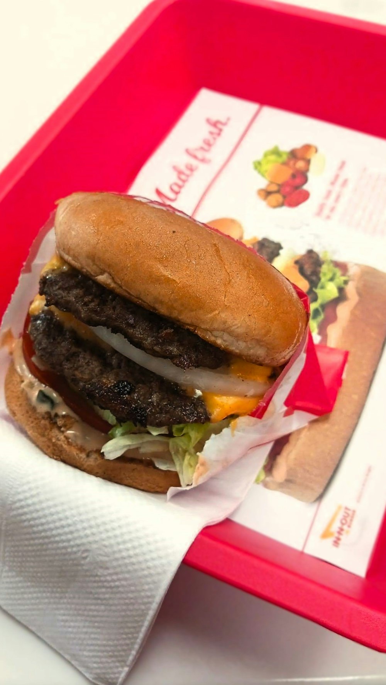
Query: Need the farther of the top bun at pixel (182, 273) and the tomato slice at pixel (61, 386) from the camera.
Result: the tomato slice
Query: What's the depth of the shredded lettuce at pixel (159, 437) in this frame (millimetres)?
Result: 292 mm
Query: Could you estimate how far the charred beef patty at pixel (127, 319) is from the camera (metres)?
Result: 0.267 m
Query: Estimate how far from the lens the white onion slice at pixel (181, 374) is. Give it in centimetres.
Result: 27.9 cm
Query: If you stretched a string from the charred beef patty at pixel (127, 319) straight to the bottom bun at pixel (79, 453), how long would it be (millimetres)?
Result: 67 mm
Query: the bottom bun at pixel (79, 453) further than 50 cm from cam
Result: no
